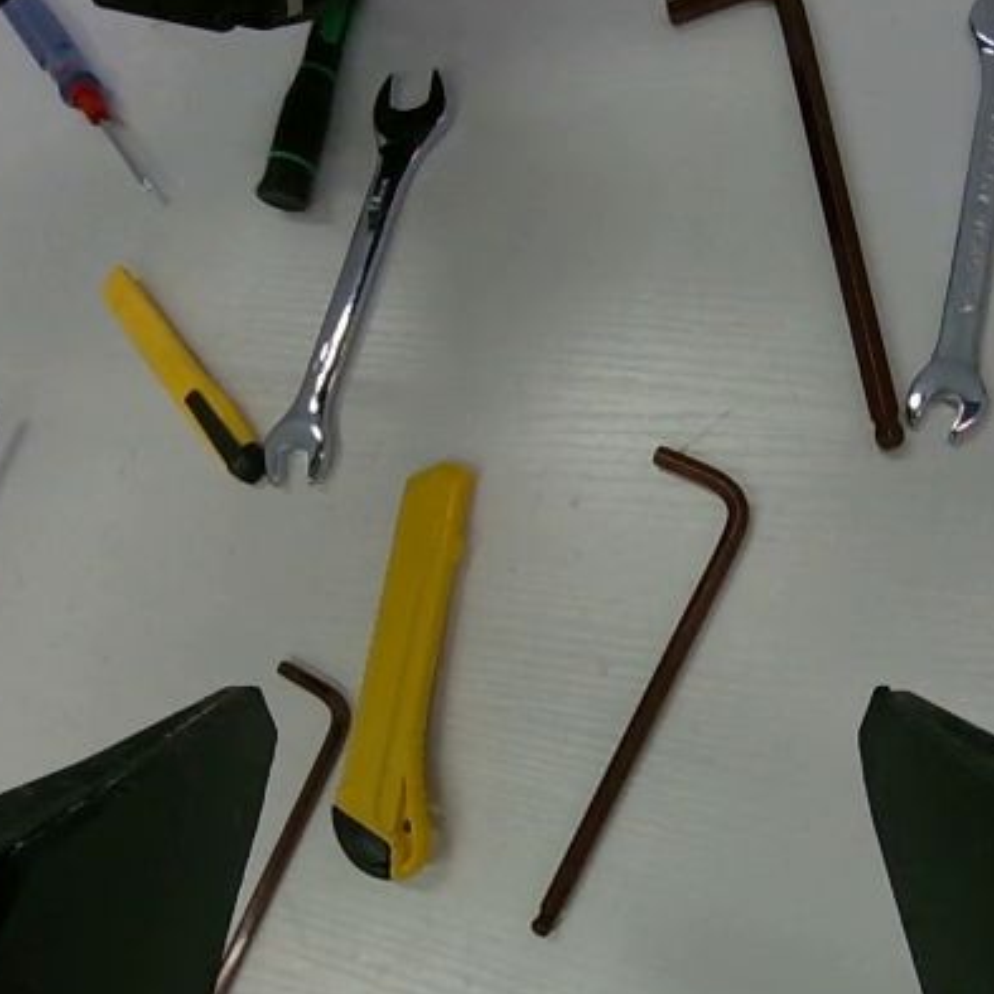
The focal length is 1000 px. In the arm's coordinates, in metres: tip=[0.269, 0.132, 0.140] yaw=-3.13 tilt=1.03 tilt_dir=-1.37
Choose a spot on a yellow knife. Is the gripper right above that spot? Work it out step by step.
Yellow knife: at (392, 664)
Where the gripper would land: (714, 712)
Offset right in the image ≈ -0.096 m
Offset up in the image ≈ 0.015 m
Image right, in the arm's axes = (cos(yaw), sin(yaw)) = (cos(-3.13), sin(-3.13)) = (-1.000, -0.012)
Image up, in the arm's axes = (-sin(yaw), cos(yaw)) = (0.012, -1.000)
Move = offset right × image right + offset up × image up = -0.096 × (-1.000, -0.012) + 0.015 × (0.012, -1.000) = (0.096, -0.014) m
Target = tip + move = (0.269, 0.132) + (0.096, -0.014) = (0.365, 0.118) m
Length of the move = √(0.096² + (-0.014)²) = 0.097 m
Lined up (within 0.02 m)? 0.097 ≥ 0.02, so no
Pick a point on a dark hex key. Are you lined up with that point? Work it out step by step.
Dark hex key: at (649, 705)
Where the gripper would land: (714, 712)
Offset right in the image ≈ -0.018 m
Offset up in the image ≈ 0.002 m
Image right, in the arm's axes = (cos(yaw), sin(yaw)) = (cos(-3.13), sin(-3.13)) = (-1.000, -0.012)
Image up, in the arm's axes = (-sin(yaw), cos(yaw)) = (0.012, -1.000)
Move = offset right × image right + offset up × image up = -0.018 × (-1.000, -0.012) + 0.002 × (0.012, -1.000) = (0.018, -0.002) m
Target = tip + move = (0.269, 0.132) + (0.018, -0.002) = (0.287, 0.130) m
Length of the move = √(0.018² + (-0.002)²) = 0.018 m
Lined up (within 0.02 m)? 0.018 < 0.02, so yes
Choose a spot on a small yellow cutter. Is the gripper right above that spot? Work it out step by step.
Small yellow cutter: at (177, 369)
Where the gripper would land: (714, 712)
Offset right in the image ≈ -0.182 m
Offset up in the image ≈ 0.119 m
Image right, in the arm's axes = (cos(yaw), sin(yaw)) = (cos(-3.13), sin(-3.13)) = (-1.000, -0.012)
Image up, in the arm's axes = (-sin(yaw), cos(yaw)) = (0.012, -1.000)
Move = offset right × image right + offset up × image up = -0.182 × (-1.000, -0.012) + 0.119 × (0.012, -1.000) = (0.183, -0.117) m
Target = tip + move = (0.269, 0.132) + (0.183, -0.117) = (0.452, 0.015) m
Length of the move = √(0.183² + (-0.117)²) = 0.217 m
Lined up (within 0.02 m)? 0.217 ≥ 0.02, so no
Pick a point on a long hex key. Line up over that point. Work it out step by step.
Long hex key: at (826, 180)
Where the gripper would land: (714, 712)
Offset right in the image ≈ 0.038 m
Offset up in the image ≈ 0.151 m
Image right, in the arm's axes = (cos(yaw), sin(yaw)) = (cos(-3.13), sin(-3.13)) = (-1.000, -0.012)
Image up, in the arm's axes = (-sin(yaw), cos(yaw)) = (0.012, -1.000)
Move = offset right × image right + offset up × image up = 0.038 × (-1.000, -0.012) + 0.151 × (0.012, -1.000) = (-0.036, -0.151) m
Target = tip + move = (0.269, 0.132) + (-0.036, -0.151) = (0.233, -0.019) m
Length of the move = √((-0.036)² + (-0.151)²) = 0.155 m
Lined up to begin with (within 0.02 m)? 0.155 ≥ 0.02, so no
